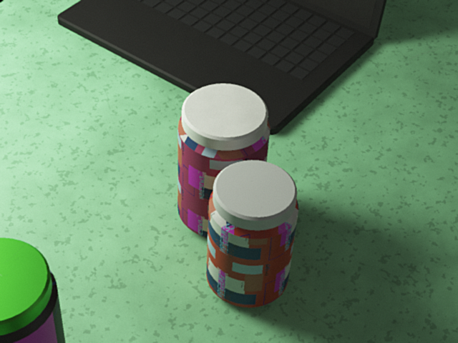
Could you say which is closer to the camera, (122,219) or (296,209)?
(296,209)

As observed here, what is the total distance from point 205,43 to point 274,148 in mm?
172

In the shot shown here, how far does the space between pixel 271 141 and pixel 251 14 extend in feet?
0.674

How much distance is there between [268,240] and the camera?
0.693 metres

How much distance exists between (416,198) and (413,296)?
119 mm

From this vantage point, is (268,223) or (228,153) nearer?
(268,223)

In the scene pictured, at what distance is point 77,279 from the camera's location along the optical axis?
0.772 meters

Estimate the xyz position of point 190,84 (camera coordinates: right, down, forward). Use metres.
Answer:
(-0.041, -0.092, 0.947)

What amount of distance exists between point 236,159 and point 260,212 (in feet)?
0.227

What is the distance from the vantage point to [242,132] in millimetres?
727

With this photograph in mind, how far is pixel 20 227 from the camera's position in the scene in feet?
2.660

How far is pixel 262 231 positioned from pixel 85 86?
1.145 feet

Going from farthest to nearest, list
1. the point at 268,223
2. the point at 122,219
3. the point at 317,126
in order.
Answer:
the point at 317,126 > the point at 122,219 > the point at 268,223

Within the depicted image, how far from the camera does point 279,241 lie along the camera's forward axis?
70.0cm

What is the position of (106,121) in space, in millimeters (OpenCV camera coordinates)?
(-126, -52, 918)

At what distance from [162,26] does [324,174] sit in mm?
279

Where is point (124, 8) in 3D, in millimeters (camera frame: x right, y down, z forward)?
(-122, -190, 1039)

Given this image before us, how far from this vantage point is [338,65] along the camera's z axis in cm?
98.2

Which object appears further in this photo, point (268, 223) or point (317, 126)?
point (317, 126)

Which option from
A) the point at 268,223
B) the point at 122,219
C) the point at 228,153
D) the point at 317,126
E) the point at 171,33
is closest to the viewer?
the point at 268,223

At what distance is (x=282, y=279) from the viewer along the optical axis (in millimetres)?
746

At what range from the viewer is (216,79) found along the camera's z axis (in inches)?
37.59

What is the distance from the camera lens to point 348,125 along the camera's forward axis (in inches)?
36.61
